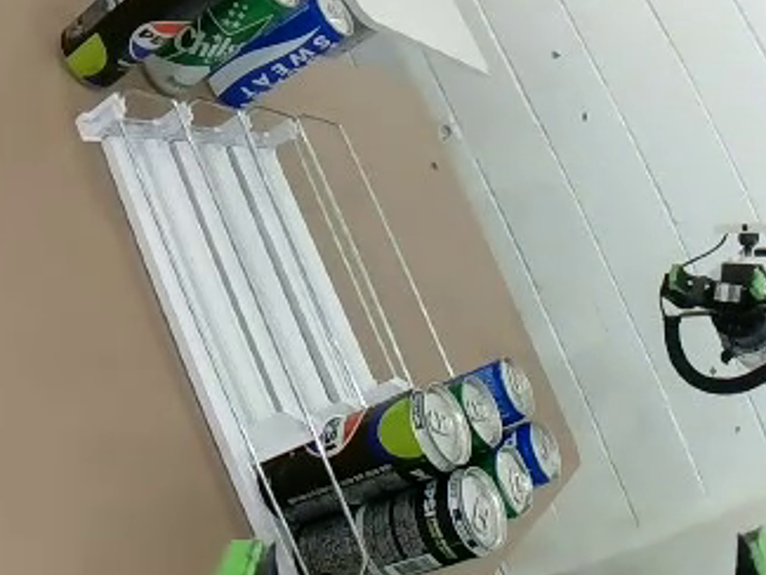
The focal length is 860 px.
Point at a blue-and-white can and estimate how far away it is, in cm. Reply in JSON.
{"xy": [536, 446], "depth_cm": 63.9}
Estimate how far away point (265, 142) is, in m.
0.749
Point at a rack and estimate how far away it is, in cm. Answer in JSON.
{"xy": [206, 180], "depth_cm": 65.7}
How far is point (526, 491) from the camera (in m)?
0.591
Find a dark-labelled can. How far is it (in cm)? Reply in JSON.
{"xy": [446, 521], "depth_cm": 48.7}
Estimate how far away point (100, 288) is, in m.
0.521
